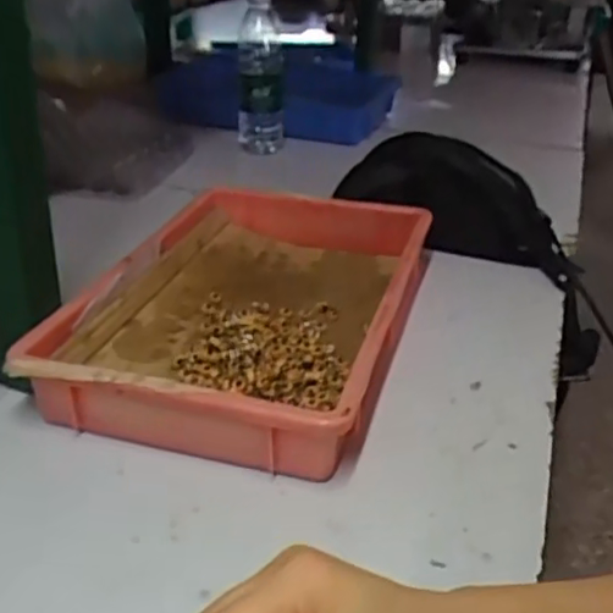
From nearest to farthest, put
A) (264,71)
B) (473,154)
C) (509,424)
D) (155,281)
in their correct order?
1. (509,424)
2. (155,281)
3. (473,154)
4. (264,71)

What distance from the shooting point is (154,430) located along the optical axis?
507 mm

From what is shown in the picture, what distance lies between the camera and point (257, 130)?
3.599 feet

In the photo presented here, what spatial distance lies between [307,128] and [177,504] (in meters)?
0.799

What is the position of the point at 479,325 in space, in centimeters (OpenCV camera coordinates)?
(16.5, 1.8, 69.6)

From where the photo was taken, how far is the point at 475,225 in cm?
77.9

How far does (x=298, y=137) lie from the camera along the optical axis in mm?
1149

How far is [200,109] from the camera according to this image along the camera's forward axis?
1.296m

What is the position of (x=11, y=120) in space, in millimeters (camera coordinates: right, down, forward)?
(-192, -121, 477)

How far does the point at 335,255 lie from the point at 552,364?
0.259 meters

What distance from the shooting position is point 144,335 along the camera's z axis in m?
0.615

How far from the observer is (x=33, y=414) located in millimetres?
546

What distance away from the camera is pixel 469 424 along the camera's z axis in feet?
1.799

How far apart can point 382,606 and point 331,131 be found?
38.50 inches

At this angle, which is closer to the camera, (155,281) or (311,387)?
(311,387)

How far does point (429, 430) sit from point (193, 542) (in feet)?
0.639

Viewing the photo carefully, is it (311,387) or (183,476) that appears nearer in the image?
(183,476)

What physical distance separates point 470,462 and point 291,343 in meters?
0.175

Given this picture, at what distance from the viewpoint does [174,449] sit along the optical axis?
0.515 metres

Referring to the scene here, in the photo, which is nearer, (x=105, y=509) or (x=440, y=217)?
(x=105, y=509)

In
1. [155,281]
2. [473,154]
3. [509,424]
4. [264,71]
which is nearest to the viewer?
[509,424]

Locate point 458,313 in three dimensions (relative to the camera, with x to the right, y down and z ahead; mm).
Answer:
(150, 7, 719)

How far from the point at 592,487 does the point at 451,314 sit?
1.005 metres
